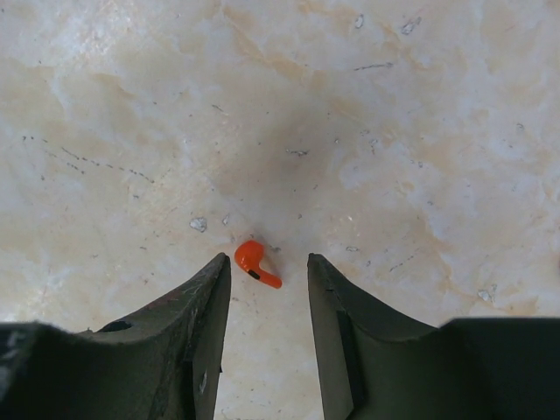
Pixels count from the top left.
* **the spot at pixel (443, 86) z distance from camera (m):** 0.172
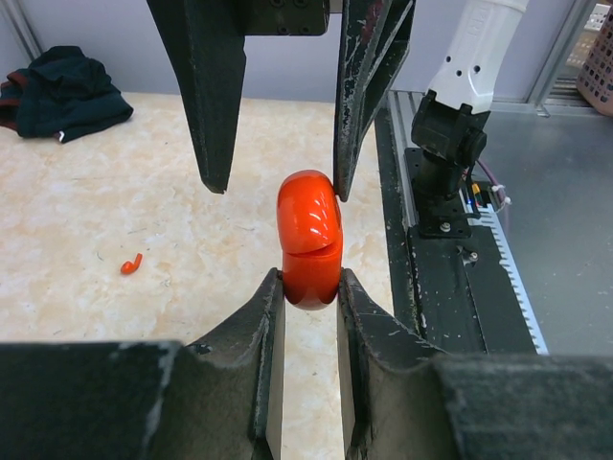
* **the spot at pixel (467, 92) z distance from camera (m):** 0.420
